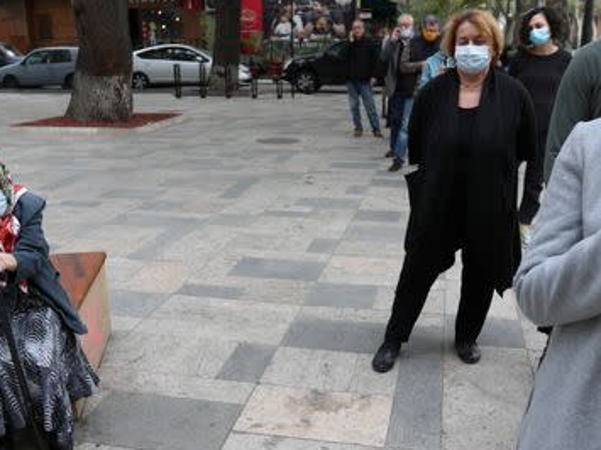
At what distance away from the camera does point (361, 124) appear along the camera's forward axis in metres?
13.9

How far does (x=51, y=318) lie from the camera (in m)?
3.25

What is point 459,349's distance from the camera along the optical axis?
14.1ft

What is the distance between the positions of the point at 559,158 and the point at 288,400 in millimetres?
2514

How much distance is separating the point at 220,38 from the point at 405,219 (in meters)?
14.6

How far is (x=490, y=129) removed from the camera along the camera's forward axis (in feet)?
12.6

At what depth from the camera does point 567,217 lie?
1.54 metres

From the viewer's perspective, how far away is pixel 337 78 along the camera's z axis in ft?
80.3

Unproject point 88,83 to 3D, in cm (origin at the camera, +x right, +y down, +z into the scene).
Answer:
(-383, -253, 1433)

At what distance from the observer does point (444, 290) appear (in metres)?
5.45

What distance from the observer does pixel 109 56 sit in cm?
1403

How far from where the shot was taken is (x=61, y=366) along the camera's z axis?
10.7 ft

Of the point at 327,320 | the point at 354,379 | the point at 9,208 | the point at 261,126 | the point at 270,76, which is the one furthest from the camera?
the point at 270,76

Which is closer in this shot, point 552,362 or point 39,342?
point 552,362

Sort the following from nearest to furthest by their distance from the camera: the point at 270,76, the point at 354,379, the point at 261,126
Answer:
the point at 354,379, the point at 261,126, the point at 270,76

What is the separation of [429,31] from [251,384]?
6278 millimetres

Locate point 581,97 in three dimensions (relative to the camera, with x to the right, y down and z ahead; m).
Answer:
(1.18, -0.53, 3.30)

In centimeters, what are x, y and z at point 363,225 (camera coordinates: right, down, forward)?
(59, 2, 726)

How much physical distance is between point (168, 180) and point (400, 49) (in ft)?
11.4

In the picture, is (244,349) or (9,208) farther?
(244,349)

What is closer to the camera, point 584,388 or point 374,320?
point 584,388

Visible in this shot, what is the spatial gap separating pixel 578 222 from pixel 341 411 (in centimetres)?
236

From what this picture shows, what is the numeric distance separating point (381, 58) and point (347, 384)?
820 centimetres
